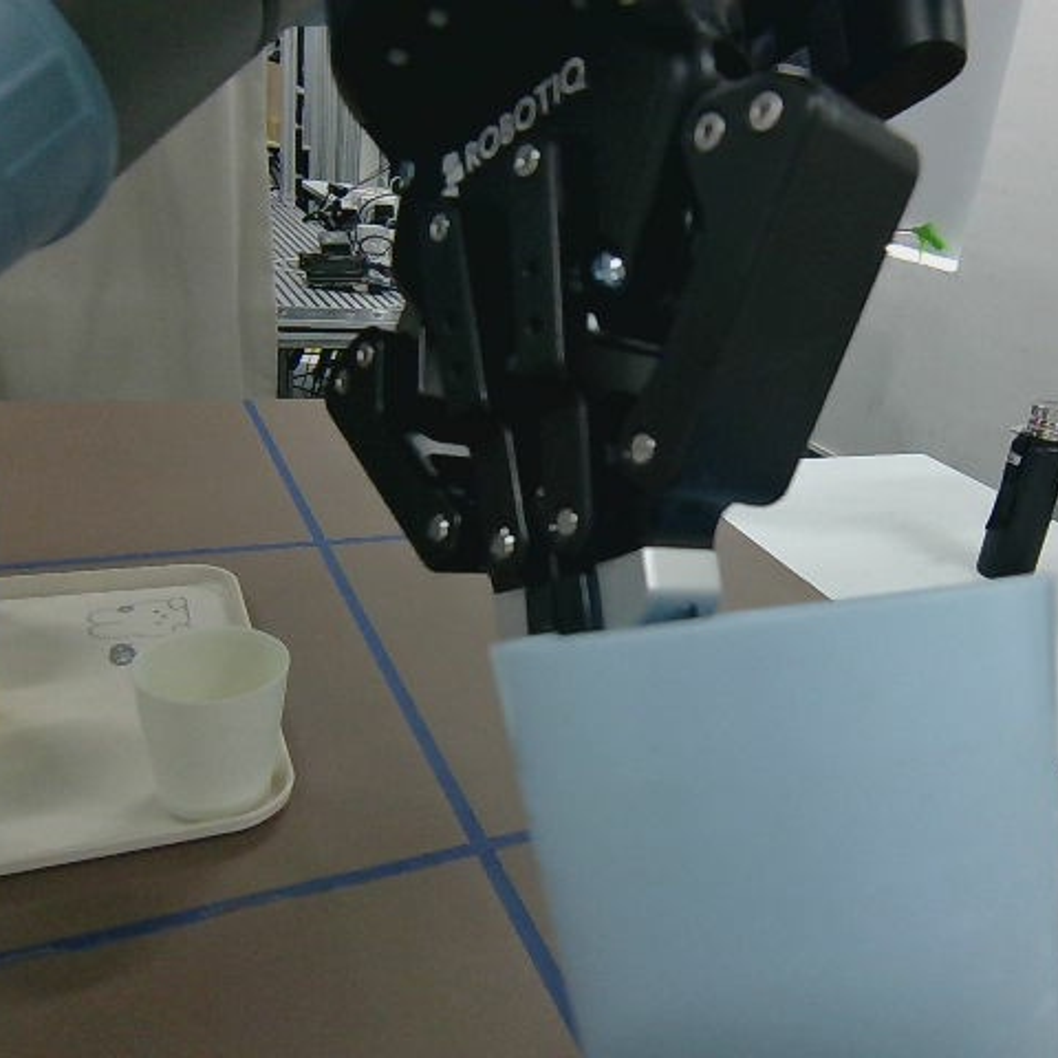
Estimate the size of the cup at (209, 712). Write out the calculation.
Physical size ≈ 10.0 cm
Endpoints: (209, 629), (209, 816)
Apparent size = 816 − 629 = 187 px
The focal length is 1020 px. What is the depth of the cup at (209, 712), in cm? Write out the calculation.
Depth = focal length × physical size / apparent size = 1020 × 10.0 / 187 = 54.5 cm
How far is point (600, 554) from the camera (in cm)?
17.3
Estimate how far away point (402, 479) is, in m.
0.212
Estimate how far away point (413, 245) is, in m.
0.208
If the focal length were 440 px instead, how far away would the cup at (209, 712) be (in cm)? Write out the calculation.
Depth = focal length × physical size / apparent size = 440 × 10.0 / 187 = 23.5 cm
